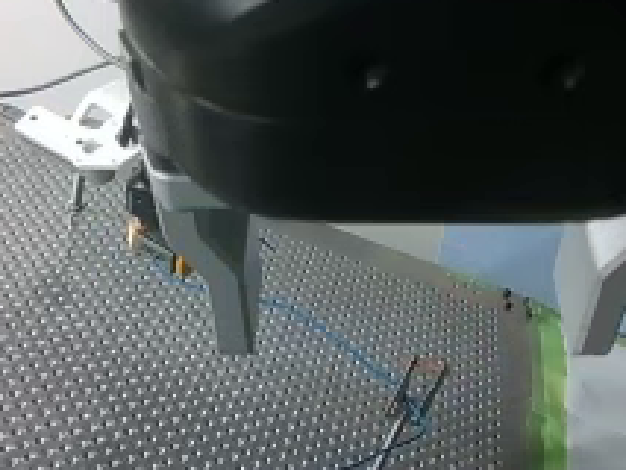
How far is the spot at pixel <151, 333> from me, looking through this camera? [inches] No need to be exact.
34 inches
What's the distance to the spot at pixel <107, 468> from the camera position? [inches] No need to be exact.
28 inches
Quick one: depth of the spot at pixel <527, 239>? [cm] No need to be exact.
128 centimetres
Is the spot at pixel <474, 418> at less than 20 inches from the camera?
No
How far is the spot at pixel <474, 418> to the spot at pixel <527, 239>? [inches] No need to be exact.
17 inches
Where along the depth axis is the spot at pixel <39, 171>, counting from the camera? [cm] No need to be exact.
107 centimetres
